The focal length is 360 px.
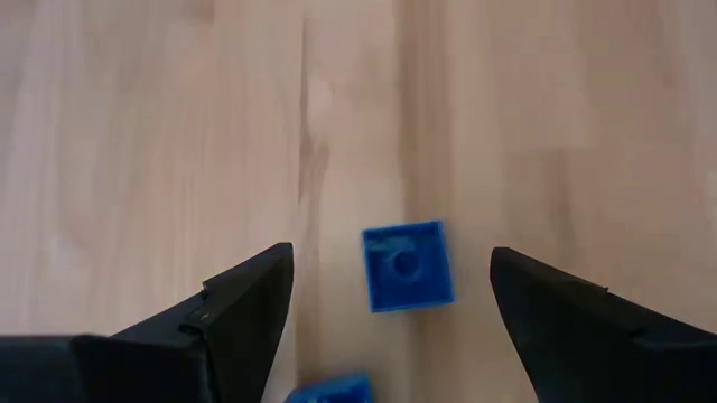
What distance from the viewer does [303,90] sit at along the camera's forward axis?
186mm

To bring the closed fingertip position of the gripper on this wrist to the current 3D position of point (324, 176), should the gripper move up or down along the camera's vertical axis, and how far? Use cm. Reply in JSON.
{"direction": "up", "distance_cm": 3.3}

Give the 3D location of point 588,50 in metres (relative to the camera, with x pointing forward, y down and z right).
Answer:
(0.191, -0.082, 0.121)

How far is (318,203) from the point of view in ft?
0.568

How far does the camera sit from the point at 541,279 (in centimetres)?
8.2

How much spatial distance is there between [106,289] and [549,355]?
0.179 meters

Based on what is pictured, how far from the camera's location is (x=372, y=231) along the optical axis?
0.530ft

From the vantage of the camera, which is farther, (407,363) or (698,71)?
(698,71)

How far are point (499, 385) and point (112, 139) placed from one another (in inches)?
8.52

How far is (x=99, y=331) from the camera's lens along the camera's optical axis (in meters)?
0.161

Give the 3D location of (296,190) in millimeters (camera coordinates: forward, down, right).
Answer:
(174, -7, -31)

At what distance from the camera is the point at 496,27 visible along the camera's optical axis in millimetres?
194

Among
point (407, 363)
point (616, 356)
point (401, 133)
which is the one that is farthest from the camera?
point (401, 133)

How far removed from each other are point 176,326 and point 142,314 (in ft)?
0.404

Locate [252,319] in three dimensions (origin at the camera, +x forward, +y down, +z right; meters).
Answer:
(0.078, 0.025, -0.023)

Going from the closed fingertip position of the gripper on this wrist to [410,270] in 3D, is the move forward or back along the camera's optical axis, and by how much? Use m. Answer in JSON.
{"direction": "forward", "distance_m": 0.052}

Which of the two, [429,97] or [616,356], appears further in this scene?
[429,97]

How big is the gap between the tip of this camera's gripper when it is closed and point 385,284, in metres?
0.054

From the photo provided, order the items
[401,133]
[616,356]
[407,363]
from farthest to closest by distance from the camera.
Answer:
[401,133], [407,363], [616,356]

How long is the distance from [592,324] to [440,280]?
0.095 meters

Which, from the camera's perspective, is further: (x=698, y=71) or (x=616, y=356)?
(x=698, y=71)

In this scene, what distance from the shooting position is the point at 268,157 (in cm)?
17.8

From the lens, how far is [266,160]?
178 mm

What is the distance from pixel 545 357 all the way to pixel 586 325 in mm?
18

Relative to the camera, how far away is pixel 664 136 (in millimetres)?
181

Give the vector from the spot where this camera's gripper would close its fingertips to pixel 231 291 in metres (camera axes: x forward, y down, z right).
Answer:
(-0.033, -0.001, -0.038)

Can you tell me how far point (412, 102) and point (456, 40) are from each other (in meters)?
0.044
